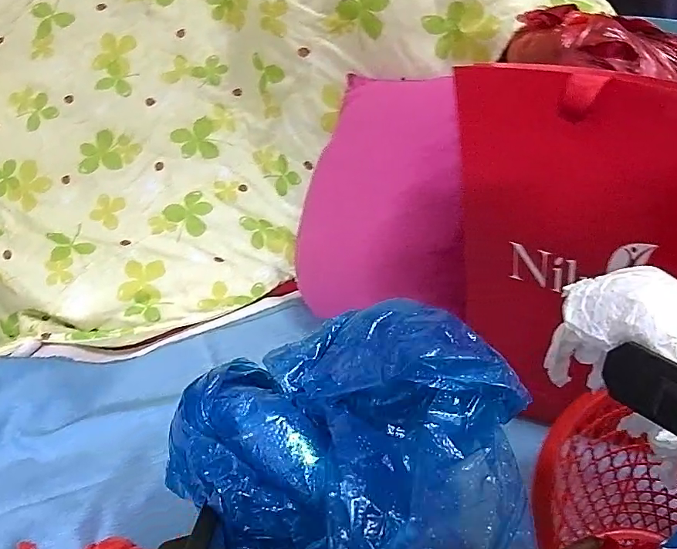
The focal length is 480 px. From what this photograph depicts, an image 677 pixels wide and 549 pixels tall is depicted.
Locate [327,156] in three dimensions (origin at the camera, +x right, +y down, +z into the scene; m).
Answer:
(-0.014, -0.171, 0.673)

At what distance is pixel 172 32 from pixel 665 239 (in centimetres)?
97.0

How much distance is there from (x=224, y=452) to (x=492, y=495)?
0.059 m

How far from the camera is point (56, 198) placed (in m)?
0.857

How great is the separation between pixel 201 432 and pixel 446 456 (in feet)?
0.188

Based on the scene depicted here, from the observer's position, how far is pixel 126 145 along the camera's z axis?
0.908m

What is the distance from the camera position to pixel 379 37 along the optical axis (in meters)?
0.679

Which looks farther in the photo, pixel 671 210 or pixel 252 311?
pixel 252 311

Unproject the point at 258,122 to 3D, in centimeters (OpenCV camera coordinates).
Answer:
(-15.5, -31.6, 92.7)

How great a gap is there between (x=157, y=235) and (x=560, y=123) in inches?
31.29

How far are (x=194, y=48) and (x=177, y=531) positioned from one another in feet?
3.012

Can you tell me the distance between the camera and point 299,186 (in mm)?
938

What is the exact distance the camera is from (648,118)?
24.2 cm

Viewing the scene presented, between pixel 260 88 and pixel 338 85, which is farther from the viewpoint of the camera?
pixel 260 88

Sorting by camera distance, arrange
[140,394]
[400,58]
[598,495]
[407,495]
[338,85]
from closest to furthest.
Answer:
[407,495]
[598,495]
[140,394]
[400,58]
[338,85]

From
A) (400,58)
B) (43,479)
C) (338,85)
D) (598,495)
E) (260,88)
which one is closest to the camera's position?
(598,495)

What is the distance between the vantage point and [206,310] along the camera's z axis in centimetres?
84.4

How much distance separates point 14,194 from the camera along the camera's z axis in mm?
822

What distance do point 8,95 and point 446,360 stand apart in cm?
108.6

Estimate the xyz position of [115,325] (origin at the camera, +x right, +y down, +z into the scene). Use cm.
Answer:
(-41.2, 8.2, 80.9)

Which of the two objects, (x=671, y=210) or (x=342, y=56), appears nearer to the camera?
(x=671, y=210)

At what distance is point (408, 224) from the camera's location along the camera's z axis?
19.36 inches

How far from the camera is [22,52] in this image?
785mm
